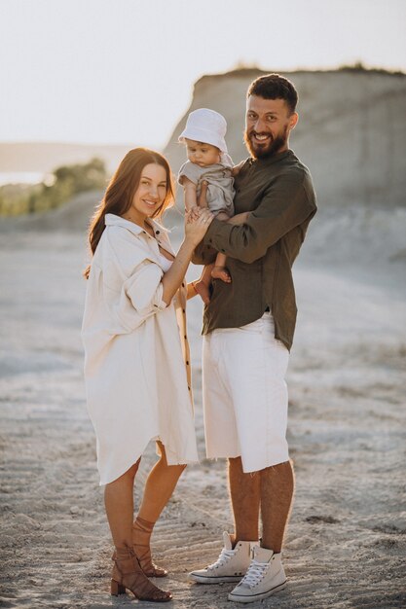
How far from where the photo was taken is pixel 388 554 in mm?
4957

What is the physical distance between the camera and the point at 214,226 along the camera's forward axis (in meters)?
4.14

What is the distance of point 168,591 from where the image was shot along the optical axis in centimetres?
434

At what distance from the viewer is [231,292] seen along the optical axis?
167 inches

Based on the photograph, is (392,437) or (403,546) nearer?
(403,546)

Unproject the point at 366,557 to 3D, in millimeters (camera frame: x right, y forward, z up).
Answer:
(869, 4891, -1348)

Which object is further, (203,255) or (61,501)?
(61,501)

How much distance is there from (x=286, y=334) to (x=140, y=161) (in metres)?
1.05

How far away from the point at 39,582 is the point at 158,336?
1346 millimetres

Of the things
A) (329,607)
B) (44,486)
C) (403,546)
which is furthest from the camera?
(44,486)

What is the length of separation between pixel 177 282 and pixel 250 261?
341mm

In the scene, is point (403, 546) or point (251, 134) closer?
point (251, 134)

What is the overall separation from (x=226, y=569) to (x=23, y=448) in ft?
10.3

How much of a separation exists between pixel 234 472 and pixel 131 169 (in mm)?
1524

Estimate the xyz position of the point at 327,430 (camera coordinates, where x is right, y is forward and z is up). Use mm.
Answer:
(1141, 8422, -1154)

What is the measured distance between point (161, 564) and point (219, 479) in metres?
1.98

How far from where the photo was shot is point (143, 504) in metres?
4.41

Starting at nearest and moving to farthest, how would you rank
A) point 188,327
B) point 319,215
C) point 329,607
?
point 329,607
point 188,327
point 319,215

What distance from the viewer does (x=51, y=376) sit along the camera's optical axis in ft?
34.3

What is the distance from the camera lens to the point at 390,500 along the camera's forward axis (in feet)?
20.3

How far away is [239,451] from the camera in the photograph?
436cm

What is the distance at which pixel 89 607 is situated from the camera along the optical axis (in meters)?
4.06

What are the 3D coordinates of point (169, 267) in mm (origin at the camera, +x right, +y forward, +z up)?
(-155, 4301, 175)
